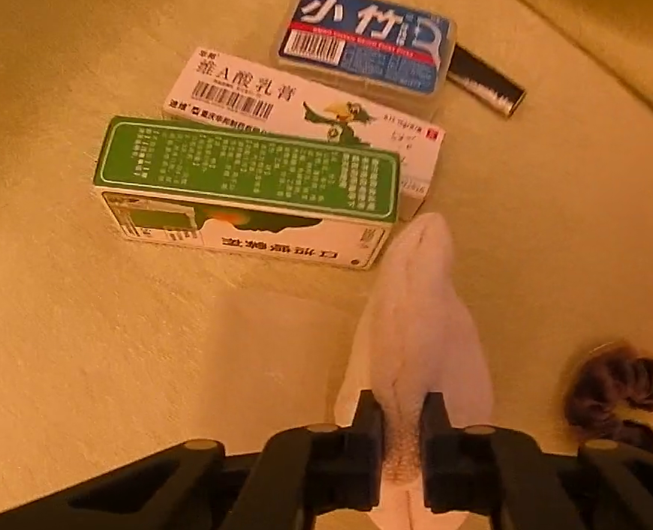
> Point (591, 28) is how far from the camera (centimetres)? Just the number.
30.5
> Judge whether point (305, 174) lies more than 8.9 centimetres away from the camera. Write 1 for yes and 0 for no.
1
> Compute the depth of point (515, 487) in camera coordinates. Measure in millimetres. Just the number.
77
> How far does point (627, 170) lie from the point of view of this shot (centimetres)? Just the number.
28.9
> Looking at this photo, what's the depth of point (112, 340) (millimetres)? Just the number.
221
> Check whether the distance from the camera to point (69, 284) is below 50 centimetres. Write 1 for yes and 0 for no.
1
